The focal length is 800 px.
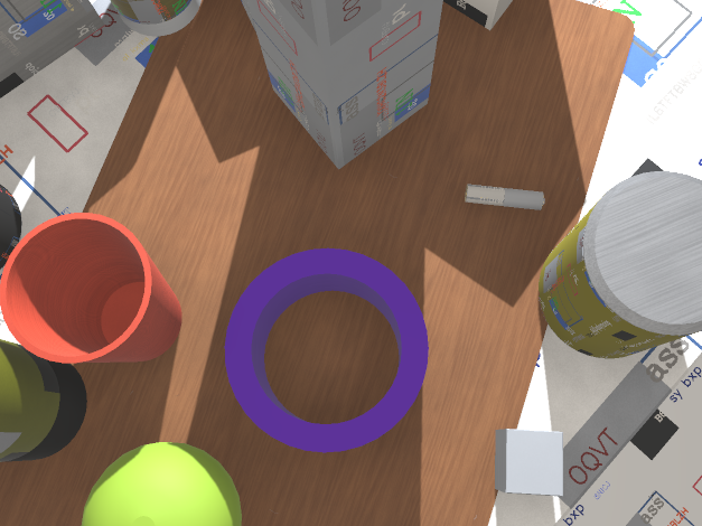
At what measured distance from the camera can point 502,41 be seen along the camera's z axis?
0.491 meters

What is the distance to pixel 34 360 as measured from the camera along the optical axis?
1.304ft

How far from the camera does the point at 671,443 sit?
50.00 inches

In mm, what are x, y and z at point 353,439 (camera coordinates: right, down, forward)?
(1, 87, 396)

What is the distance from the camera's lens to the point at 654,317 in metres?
0.342

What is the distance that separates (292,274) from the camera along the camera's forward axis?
415 mm

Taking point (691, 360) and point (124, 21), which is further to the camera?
point (124, 21)

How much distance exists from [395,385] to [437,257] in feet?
0.307

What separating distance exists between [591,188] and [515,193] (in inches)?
1.91

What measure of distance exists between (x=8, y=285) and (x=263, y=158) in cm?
17.1

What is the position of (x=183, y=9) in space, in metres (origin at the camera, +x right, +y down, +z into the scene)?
(-0.102, -0.153, 0.485)

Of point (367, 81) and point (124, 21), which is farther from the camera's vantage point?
point (124, 21)

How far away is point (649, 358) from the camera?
44.8cm

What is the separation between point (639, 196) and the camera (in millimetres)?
354

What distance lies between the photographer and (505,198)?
0.459m

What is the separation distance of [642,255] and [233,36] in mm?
285
